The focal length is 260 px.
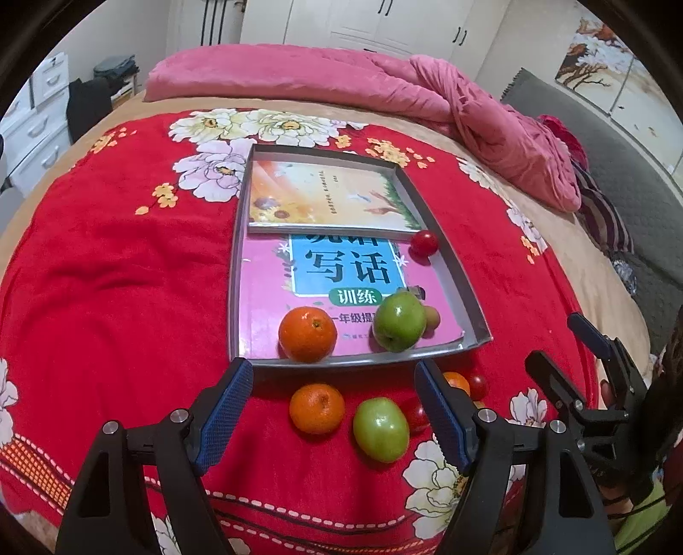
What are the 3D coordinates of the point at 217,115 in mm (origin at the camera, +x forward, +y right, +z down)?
(374, -224, -332)

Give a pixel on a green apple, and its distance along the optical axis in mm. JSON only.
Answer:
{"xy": [381, 428], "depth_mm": 164}

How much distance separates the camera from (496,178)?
1.913 feet

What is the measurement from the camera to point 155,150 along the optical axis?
0.290 metres

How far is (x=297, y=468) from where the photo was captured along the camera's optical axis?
15.4cm

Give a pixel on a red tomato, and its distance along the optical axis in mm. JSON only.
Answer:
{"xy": [424, 242], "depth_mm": 283}

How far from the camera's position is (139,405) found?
13.9 centimetres

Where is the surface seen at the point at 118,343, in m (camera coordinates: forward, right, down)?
(0.158, -0.178, 0.041)

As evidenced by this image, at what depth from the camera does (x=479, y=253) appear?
33.2cm

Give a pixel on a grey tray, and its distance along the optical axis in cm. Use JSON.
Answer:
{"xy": [465, 290], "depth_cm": 25.5}

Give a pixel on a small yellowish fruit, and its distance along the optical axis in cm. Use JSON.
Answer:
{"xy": [432, 317], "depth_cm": 22.7}

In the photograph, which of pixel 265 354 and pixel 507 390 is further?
pixel 507 390

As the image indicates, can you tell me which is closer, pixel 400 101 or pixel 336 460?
pixel 336 460

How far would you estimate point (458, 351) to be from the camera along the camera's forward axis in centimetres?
19.9

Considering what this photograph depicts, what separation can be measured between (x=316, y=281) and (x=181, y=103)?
62.0 cm

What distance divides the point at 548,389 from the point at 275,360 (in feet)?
0.588

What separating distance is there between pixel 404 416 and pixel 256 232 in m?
0.217

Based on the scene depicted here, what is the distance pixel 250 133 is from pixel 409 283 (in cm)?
35.0

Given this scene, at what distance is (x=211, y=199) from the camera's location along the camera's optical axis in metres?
0.264

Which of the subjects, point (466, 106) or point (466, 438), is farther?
point (466, 106)

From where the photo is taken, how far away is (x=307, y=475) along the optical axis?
0.502 feet
